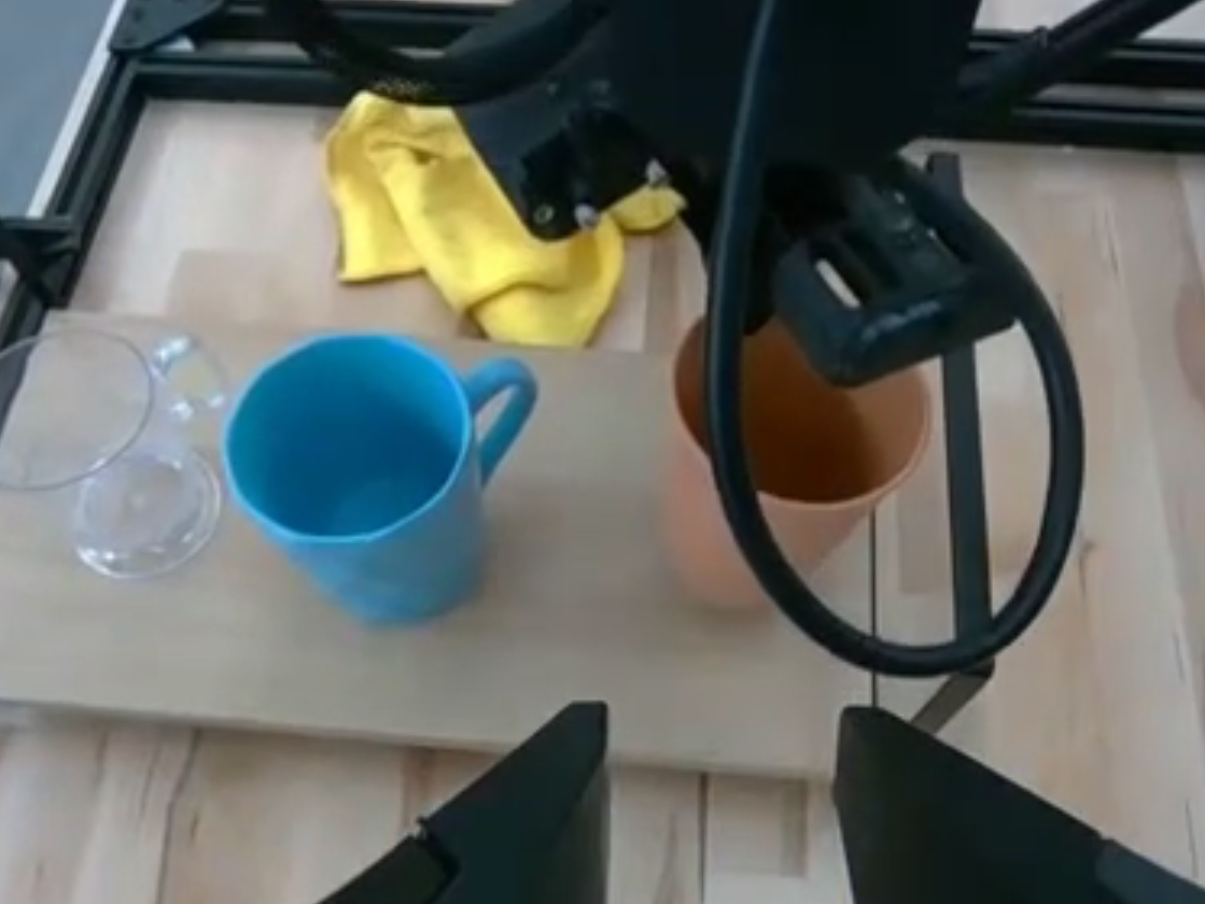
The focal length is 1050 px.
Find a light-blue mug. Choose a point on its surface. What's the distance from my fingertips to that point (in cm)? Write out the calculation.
Where the fingertips would meet: pixel (730, 750), depth ≈ 11.0 cm
Light-blue mug: pixel (366, 476), depth ≈ 45.4 cm
Forward = object depth - fingertip depth = 45.4 - 11.0 = 34.4 cm
Right of the fingertips ≈ -12.6 cm
Down from the fingertips ≈ -5.9 cm
Distance = √(forward² + right² + down²) = √(34.4² + (-12.6)² + (-5.9)²) = 37.1 cm
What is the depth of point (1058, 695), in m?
0.482
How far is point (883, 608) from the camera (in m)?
0.500
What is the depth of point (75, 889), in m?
0.442
